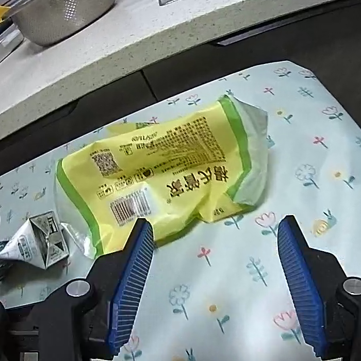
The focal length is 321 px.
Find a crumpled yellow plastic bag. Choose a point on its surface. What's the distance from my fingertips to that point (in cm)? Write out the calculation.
Where the fingertips would meet: at (217, 236), depth ≈ 12.9 cm
Crumpled yellow plastic bag: at (161, 178), depth ≈ 23.9 cm
Forward = object depth - fingertip depth = 23.9 - 12.9 = 11.0 cm
Right of the fingertips ≈ -4.1 cm
Down from the fingertips ≈ -1.4 cm
Total distance = √(forward² + right² + down²) = √(11.0² + (-4.1)² + (-1.4)²) = 11.8 cm
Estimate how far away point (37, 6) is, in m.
0.49
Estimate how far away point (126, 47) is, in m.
0.40
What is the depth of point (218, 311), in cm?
19.3
